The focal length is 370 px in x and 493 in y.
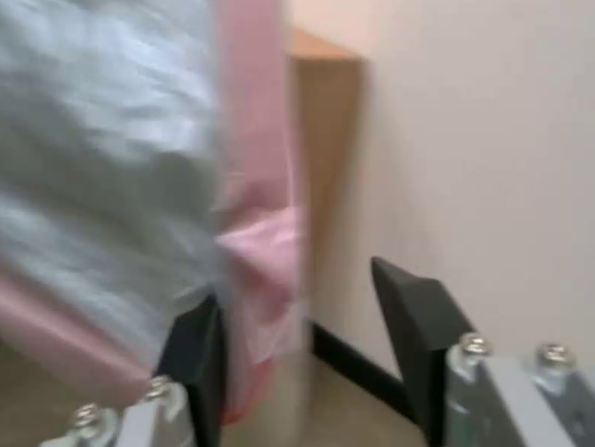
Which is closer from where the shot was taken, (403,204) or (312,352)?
(403,204)

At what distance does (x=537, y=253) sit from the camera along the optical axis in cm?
56.4

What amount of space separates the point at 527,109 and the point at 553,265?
180 millimetres

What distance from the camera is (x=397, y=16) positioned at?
22.77 inches

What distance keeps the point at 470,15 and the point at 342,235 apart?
332mm

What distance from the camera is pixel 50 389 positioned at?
1.767 ft

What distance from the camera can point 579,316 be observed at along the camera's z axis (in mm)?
557

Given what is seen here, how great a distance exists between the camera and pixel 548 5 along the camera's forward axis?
497 millimetres

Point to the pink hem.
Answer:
(256, 192)

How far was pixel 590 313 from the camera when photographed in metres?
0.551

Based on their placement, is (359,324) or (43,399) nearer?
(43,399)

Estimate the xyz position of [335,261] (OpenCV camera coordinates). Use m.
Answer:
(0.074, 0.056, 0.721)

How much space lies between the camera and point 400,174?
0.628m

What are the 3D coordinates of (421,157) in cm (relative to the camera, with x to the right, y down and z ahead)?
(20.0, -8.0, 60.7)

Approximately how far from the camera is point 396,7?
576 mm

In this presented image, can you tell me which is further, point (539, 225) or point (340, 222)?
point (340, 222)

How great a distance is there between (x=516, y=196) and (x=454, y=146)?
0.105 m

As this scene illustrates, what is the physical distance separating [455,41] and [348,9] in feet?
0.559
